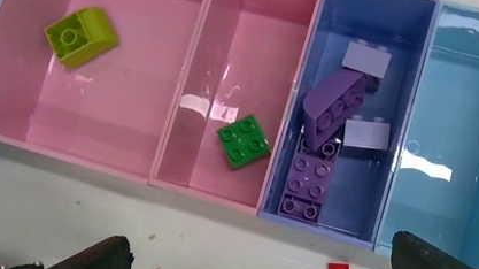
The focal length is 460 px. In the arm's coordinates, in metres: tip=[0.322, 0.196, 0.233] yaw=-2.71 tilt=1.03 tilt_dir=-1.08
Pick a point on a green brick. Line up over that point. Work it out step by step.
Green brick: pixel (245, 140)
Spot straight below the gripper: (297, 250)
Gap right in the image ≈ -0.036 m
Gap up in the image ≈ 0.082 m
Image right, in the arm's axes = (cos(yaw), sin(yaw)) = (cos(-2.71), sin(-2.71)) = (-0.908, -0.418)
Image up, in the arm's axes = (-sin(yaw), cos(yaw)) = (0.418, -0.908)
Move = gap right × image right + gap up × image up = -0.036 × (-0.908, -0.418) + 0.082 × (0.418, -0.908) = (0.067, -0.059) m
Goal = tip + move = (0.322, 0.196) + (0.067, -0.059) = (0.389, 0.137) m
Distance to move = √(0.067² + (-0.059)²) = 0.089 m
Already lined up (within 0.02 m)? 0.089 ≥ 0.02, so no
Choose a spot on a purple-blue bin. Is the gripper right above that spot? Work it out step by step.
Purple-blue bin: pixel (393, 153)
Spot straight below the gripper: (297, 250)
Gap right in the image ≈ 0.065 m
Gap up in the image ≈ 0.058 m
Image right, in the arm's axes = (cos(yaw), sin(yaw)) = (cos(-2.71), sin(-2.71)) = (-0.908, -0.418)
Image up, in the arm's axes = (-sin(yaw), cos(yaw)) = (0.418, -0.908)
Move = gap right × image right + gap up × image up = 0.065 × (-0.908, -0.418) + 0.058 × (0.418, -0.908) = (-0.035, -0.080) m
Goal = tip + move = (0.322, 0.196) + (-0.035, -0.080) = (0.287, 0.116) m
Distance to move = √((-0.035)² + (-0.080)²) = 0.087 m
Lined up (within 0.02 m)? 0.087 ≥ 0.02, so no
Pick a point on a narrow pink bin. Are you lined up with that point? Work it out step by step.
Narrow pink bin: pixel (193, 153)
Spot straight below the gripper: (297, 250)
Gap right in the image ≈ -0.078 m
Gap up in the image ≈ 0.076 m
Image right, in the arm's axes = (cos(yaw), sin(yaw)) = (cos(-2.71), sin(-2.71)) = (-0.908, -0.418)
Image up, in the arm's axes = (-sin(yaw), cos(yaw)) = (0.418, -0.908)
Move = gap right × image right + gap up × image up = -0.078 × (-0.908, -0.418) + 0.076 × (0.418, -0.908) = (0.103, -0.036) m
Goal = tip + move = (0.322, 0.196) + (0.103, -0.036) = (0.425, 0.160) m
Distance to move = √(0.103² + (-0.036)²) = 0.109 m
Lined up (within 0.02 m)? 0.109 ≥ 0.02, so no
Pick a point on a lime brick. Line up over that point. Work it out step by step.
Lime brick: pixel (80, 33)
Spot straight below the gripper: (297, 250)
Gap right in the image ≈ -0.170 m
Gap up in the image ≈ 0.175 m
Image right, in the arm's axes = (cos(yaw), sin(yaw)) = (cos(-2.71), sin(-2.71)) = (-0.908, -0.418)
Image up, in the arm's axes = (-sin(yaw), cos(yaw)) = (0.418, -0.908)
Move = gap right × image right + gap up × image up = -0.170 × (-0.908, -0.418) + 0.175 × (0.418, -0.908) = (0.228, -0.088) m
Goal = tip + move = (0.322, 0.196) + (0.228, -0.088) = (0.550, 0.108) m
Distance to move = √(0.228² + (-0.088)²) = 0.244 m
Already lined up (within 0.02 m)? 0.244 ≥ 0.02, so no
